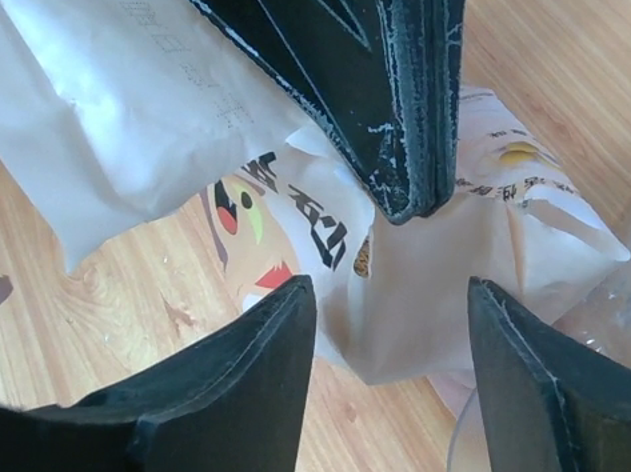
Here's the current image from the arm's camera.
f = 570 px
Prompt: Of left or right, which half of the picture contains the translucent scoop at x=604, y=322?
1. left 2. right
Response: 2. right

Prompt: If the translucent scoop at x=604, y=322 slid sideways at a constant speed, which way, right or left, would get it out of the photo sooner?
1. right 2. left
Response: 1. right

